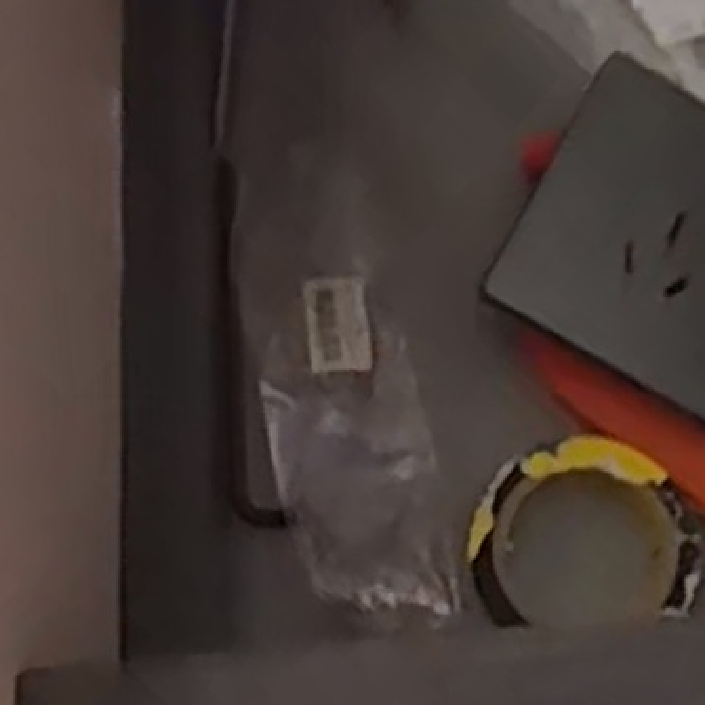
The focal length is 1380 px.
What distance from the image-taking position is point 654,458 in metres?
0.400

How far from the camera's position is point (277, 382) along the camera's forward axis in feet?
1.391

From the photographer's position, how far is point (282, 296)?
0.430 m

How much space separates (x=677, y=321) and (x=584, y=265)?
33mm

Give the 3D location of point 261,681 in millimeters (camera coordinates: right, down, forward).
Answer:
(-17, 64, 270)

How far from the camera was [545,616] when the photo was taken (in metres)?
0.395

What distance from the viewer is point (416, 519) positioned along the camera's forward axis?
40.6 centimetres

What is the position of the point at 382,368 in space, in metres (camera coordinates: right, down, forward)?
(0.009, 0.005, 0.429)

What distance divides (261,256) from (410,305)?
4.9 centimetres

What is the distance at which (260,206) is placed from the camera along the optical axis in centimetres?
43.9

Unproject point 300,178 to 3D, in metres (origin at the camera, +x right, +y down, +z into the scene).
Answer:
(-0.017, -0.056, 0.444)

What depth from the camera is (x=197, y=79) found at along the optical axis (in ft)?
1.421

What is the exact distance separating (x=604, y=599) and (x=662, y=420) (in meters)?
0.055

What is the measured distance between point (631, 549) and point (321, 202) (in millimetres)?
146

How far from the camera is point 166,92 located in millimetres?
417

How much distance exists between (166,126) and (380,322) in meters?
0.089

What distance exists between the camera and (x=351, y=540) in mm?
404
